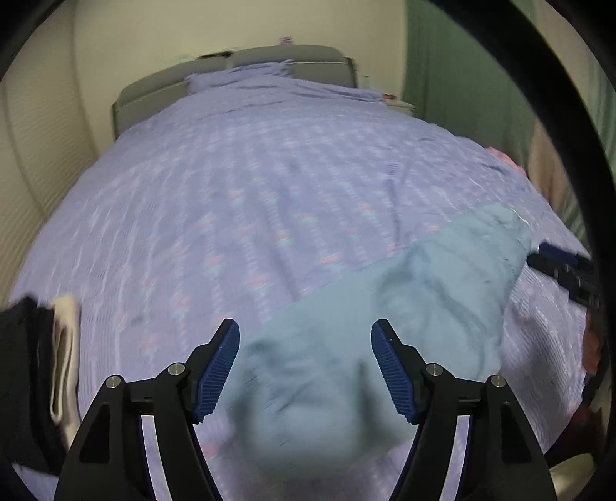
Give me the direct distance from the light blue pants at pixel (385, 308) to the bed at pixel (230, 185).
35.2 centimeters
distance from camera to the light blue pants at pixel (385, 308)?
18.9 centimeters
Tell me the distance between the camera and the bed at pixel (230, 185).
40.9 centimeters
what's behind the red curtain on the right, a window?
The curtain on the right is green and beige, not red, and I can't see what's behind it.
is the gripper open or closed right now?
open
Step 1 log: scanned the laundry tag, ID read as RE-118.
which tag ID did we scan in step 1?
RE-118
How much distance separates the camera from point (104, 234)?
34.0 centimeters
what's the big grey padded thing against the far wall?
a headboard
